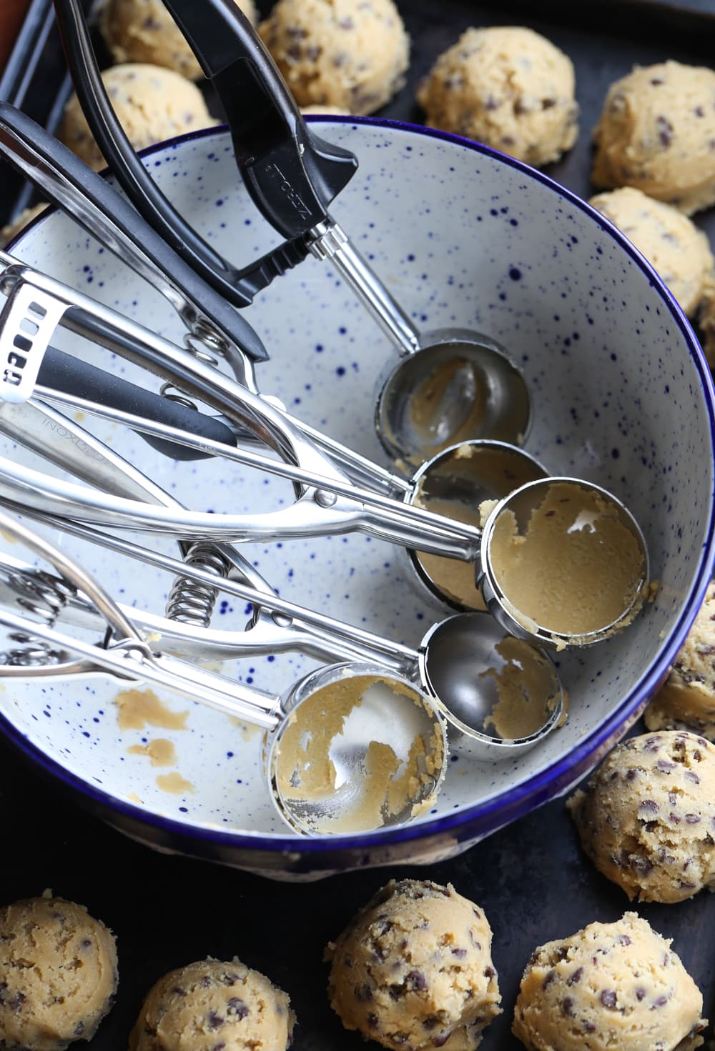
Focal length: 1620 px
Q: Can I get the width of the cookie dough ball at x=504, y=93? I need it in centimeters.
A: 4 cm
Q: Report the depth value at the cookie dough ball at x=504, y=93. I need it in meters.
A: 0.47 m
